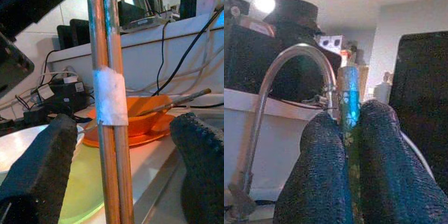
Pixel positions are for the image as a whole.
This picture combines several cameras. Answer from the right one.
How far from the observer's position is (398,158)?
0.070m

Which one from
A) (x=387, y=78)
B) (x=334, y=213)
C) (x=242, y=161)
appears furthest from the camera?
(x=387, y=78)

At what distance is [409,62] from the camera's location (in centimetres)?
62.3

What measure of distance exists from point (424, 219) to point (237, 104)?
0.503 metres

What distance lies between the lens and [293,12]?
71.4 cm

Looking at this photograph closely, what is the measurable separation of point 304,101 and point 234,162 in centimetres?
18.8

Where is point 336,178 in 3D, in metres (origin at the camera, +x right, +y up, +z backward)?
(0.000, -0.015, -0.066)

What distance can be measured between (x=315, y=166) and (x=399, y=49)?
1.989 ft

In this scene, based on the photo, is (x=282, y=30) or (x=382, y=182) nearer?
(x=382, y=182)

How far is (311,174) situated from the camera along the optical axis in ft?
0.219

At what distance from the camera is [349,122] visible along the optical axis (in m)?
0.095

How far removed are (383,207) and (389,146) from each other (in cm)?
1.6

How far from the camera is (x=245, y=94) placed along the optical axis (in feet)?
1.721

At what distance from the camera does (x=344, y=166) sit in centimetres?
7.2

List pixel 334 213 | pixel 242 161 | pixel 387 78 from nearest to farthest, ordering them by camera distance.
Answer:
1. pixel 334 213
2. pixel 242 161
3. pixel 387 78

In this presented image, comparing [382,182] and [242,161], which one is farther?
[242,161]

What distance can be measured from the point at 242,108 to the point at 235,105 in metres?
0.016

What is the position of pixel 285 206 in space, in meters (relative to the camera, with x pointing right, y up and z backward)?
(-0.011, -0.021, -0.064)

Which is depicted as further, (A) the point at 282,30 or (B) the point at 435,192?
(A) the point at 282,30

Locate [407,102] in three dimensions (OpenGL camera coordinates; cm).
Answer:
(14.4, 1.9, -61.7)

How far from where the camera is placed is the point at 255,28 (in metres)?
0.641

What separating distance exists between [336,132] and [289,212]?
31 mm

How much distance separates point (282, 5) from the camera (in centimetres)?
71.3
